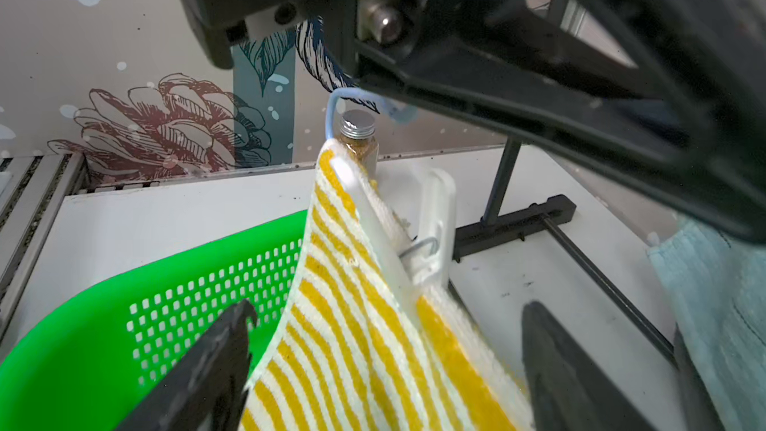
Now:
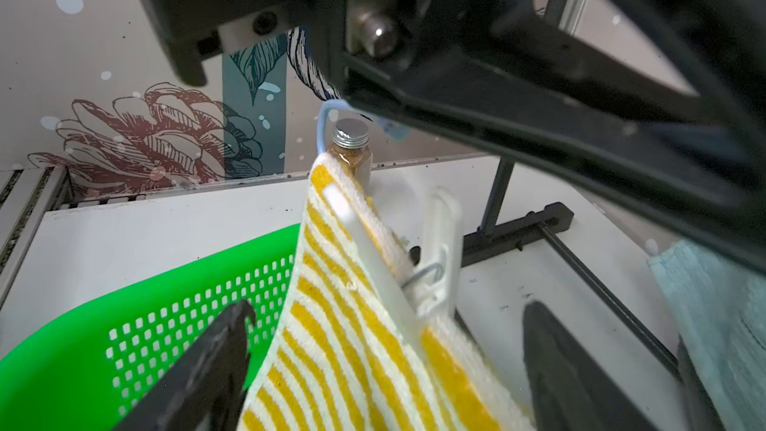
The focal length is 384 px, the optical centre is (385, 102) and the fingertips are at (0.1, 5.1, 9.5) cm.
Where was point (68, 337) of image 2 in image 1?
[90, 311]
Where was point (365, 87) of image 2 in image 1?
[373, 70]
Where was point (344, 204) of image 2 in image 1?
[348, 171]
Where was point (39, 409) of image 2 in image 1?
[65, 378]
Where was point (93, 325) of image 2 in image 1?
[114, 300]
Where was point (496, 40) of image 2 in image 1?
[490, 29]
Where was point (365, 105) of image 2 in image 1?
[373, 87]
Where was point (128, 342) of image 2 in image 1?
[147, 317]
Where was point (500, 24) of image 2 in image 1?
[493, 15]
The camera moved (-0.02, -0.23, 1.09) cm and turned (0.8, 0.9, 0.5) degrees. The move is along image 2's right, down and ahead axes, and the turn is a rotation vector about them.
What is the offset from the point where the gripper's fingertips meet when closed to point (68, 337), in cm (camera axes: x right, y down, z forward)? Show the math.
Same point in image 1: (90, 311)
Lens distortion: small, but non-square pixels can throw off triangulation
Depth ≈ 23.5 cm
Right of the camera ≈ -19.4 cm
Down from the camera ≈ 13.4 cm
Offset = (right, down, depth) - fingertips = (-19.4, 13.4, 23.5) - (0.1, 5.1, 9.5) = (-19.5, 8.3, 14.0) cm
Between the fingers? no
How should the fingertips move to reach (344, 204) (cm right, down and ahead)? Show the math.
Same point in image 1: (348, 171)
Lens distortion: small, but non-square pixels can throw off triangulation
Depth ≈ 12.8 cm
Right of the camera ≈ -1.3 cm
Down from the camera ≈ 3.2 cm
Offset = (right, down, depth) - fingertips = (-1.3, 3.2, 12.8) - (0.1, 5.1, 9.5) = (-1.4, -1.9, 3.3) cm
Between the fingers? no
